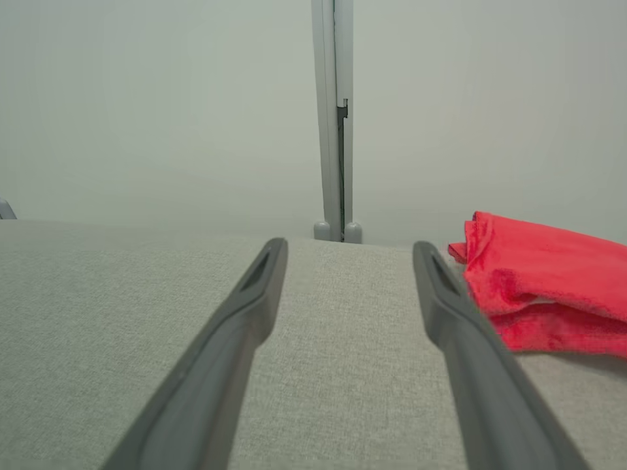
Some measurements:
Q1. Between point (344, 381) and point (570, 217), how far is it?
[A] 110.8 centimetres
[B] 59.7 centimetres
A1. [B] 59.7 centimetres

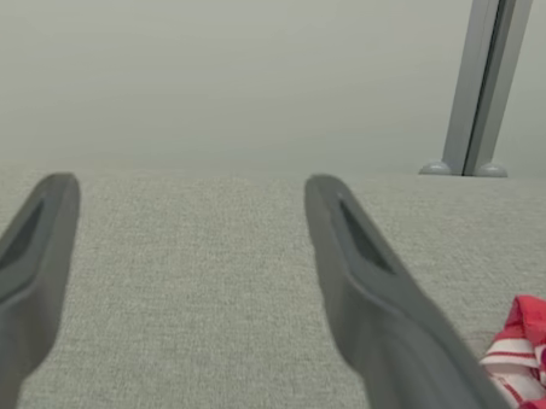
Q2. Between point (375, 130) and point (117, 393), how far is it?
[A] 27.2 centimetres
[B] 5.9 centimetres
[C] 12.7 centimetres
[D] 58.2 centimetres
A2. [D] 58.2 centimetres

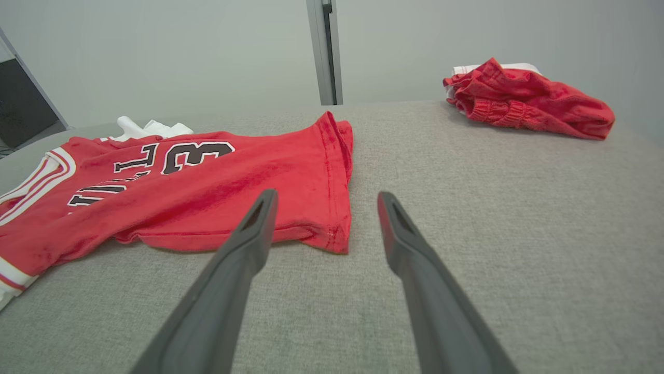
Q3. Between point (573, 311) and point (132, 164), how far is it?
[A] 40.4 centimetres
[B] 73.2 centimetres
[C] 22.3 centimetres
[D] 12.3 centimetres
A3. [A] 40.4 centimetres

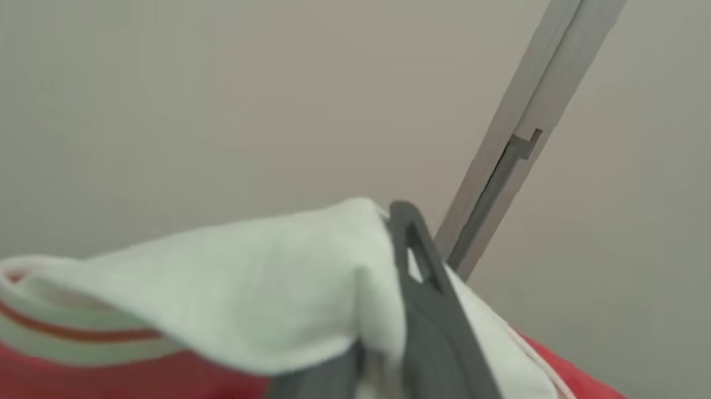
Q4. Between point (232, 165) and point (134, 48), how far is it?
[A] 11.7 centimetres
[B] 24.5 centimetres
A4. [A] 11.7 centimetres

